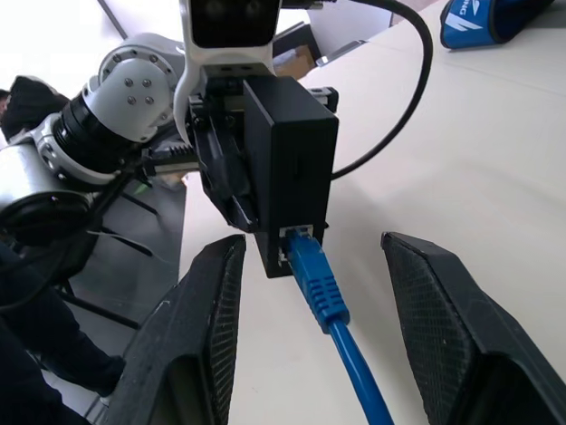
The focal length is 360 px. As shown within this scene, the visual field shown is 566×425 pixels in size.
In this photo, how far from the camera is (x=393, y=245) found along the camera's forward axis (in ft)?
0.347

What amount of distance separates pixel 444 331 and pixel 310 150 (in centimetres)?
6.2

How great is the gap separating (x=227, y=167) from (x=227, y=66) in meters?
0.068

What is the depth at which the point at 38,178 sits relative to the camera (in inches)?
10.06

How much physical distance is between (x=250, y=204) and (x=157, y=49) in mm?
167

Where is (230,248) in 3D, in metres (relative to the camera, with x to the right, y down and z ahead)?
(-0.014, 0.010, 0.099)

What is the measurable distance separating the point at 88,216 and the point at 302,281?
233mm

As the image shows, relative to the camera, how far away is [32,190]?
0.248m

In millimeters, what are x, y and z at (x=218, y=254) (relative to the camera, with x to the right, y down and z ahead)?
(-16, 11, 91)

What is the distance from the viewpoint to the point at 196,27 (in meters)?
0.157

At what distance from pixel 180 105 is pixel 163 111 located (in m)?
0.074

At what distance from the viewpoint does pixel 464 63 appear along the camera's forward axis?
1.422 ft

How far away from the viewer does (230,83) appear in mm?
164

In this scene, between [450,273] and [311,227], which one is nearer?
[450,273]

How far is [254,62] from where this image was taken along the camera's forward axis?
0.595 feet

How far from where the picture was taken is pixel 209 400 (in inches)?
2.46

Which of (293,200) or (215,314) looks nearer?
(215,314)

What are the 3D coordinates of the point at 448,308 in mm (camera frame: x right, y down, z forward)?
(30, 17, 65)

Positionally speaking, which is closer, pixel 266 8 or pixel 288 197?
pixel 288 197

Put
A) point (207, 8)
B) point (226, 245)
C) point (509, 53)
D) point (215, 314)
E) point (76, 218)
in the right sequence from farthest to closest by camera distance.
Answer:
point (509, 53)
point (76, 218)
point (207, 8)
point (226, 245)
point (215, 314)

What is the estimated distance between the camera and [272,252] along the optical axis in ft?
0.404

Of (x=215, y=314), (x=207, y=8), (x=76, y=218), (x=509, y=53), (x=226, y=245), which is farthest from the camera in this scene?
(x=509, y=53)

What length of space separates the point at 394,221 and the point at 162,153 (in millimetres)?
180
